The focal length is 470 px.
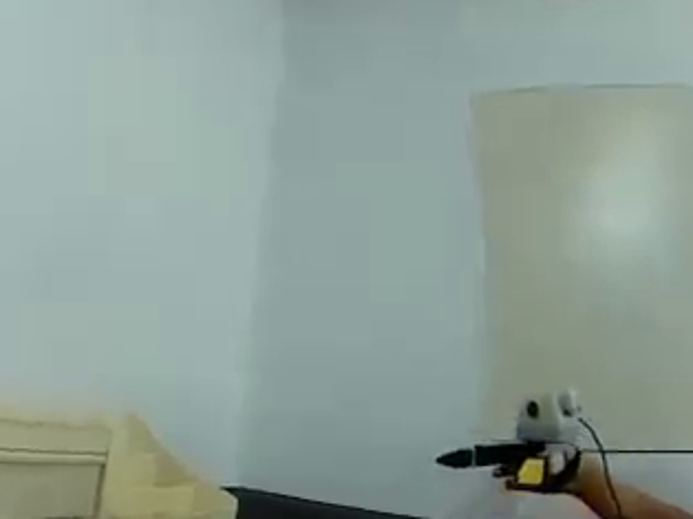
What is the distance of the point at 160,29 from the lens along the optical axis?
853mm

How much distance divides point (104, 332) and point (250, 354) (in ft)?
1.35

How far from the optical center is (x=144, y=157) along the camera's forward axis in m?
0.79

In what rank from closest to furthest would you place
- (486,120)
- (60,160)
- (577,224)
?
(60,160), (577,224), (486,120)

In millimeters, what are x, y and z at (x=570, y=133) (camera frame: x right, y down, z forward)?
(496, -284, 913)

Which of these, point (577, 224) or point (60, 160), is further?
point (577, 224)

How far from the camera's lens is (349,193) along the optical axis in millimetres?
1085

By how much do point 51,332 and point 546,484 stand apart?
693 millimetres

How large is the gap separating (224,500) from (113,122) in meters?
0.64

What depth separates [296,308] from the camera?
1.04 metres

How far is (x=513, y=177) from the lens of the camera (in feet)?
3.07

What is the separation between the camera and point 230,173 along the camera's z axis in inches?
40.21

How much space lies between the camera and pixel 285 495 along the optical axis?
886mm

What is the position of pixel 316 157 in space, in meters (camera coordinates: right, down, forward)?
(-0.067, -0.254, 1.154)

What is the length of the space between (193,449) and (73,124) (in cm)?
64.3

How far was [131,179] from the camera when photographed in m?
0.75

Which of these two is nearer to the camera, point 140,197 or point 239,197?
point 140,197

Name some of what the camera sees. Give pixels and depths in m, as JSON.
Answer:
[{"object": "cream drawer box", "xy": [43, 504], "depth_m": 0.265}]
